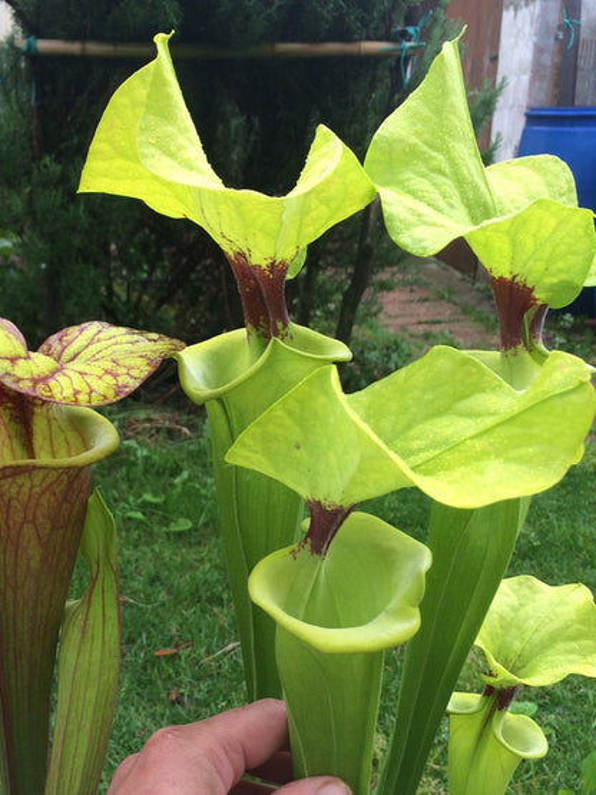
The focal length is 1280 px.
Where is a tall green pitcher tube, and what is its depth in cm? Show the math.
Pixel: (241, 487)
Edge pixels: (244, 330), (252, 696)
Span in the image = √((252 - 244)² + (696 - 330)²) = 366 px
Real span ≈ 19.7 cm
Distance = focal length · real span / span in the image = 1280 · 19.7 / 366 = 68.9 cm
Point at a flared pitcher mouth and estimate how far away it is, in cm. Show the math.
Pixel: (347, 588)
Edge pixels: (254, 600), (424, 577)
Span in the image = √((424 - 254)² + (600 - 577)²) = 172 px
Real span ≈ 8.4 cm
Distance = focal length · real span / span in the image = 1280 · 8.4 / 172 = 62.5 cm
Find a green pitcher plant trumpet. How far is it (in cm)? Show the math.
Pixel: (258, 270)
Edge pixels: (161, 35), (275, 694)
Span in the image = √((275 - 161)² + (694 - 35)²) = 669 px
Real span ≈ 33.5 cm
Distance = focal length · real span / span in the image = 1280 · 33.5 / 669 = 64.1 cm
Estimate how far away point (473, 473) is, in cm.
55.6
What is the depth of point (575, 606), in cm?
79.1
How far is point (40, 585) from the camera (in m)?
0.700
